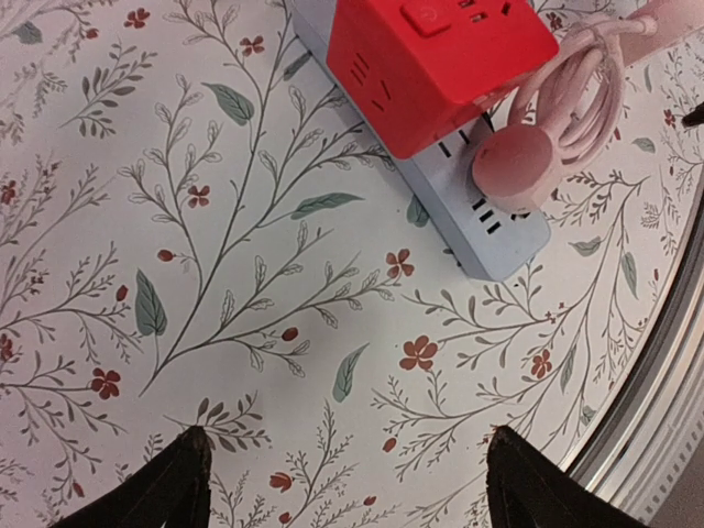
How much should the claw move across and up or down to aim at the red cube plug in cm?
Shift 2.0 centimetres to the right and 9.6 centimetres up.
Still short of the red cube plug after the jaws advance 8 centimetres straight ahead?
no
